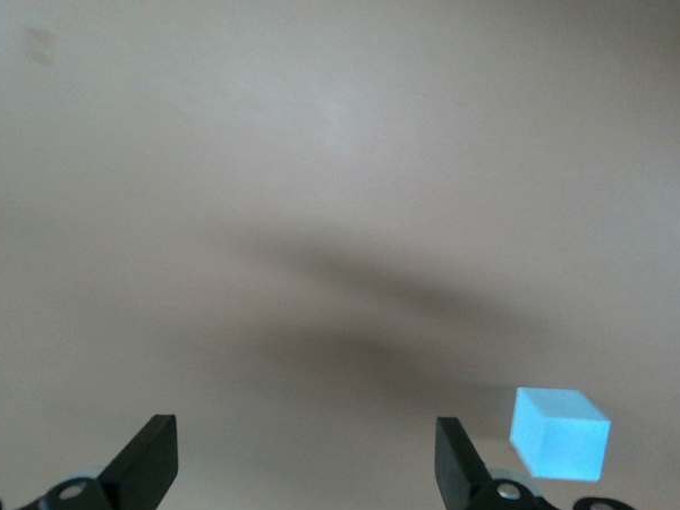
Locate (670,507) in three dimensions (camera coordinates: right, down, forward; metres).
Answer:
(0.345, 0.264, 0.459)

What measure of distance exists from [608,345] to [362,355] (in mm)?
240

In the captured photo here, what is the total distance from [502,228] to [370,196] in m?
0.127

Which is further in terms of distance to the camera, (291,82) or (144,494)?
(291,82)

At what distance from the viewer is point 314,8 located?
0.379 meters

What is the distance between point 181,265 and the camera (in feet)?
1.400

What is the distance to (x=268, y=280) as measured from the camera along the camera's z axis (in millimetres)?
427

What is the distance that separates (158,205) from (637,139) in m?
0.442

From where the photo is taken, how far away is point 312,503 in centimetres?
47.3

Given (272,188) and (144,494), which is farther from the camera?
(272,188)

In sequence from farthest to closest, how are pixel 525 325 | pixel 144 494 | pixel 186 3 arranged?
1. pixel 525 325
2. pixel 186 3
3. pixel 144 494

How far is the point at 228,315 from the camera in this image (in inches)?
17.13

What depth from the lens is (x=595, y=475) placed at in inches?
15.15

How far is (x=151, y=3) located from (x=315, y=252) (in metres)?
0.263

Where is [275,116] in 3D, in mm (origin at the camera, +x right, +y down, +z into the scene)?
(-58, -126, 398)

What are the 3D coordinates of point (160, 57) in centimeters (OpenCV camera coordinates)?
(-16.1, -17.7, 39.0)

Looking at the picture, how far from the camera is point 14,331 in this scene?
1.459 feet

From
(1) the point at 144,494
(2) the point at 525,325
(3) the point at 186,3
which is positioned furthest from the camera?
(2) the point at 525,325

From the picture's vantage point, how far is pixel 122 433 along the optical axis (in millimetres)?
463

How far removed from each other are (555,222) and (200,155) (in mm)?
336

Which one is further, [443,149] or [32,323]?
[32,323]

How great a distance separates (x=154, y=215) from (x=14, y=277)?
0.532 feet

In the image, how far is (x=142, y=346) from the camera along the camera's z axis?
0.444 m
